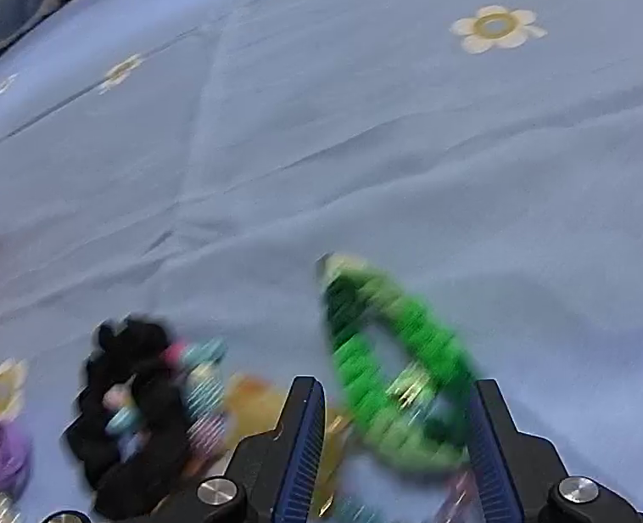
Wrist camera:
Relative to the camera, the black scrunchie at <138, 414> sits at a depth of 17.7 cm.
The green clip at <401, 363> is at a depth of 16.1 cm.
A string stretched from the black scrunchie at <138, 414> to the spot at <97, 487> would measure 3.3 cm.
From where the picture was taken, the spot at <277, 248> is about 22.1 cm away.
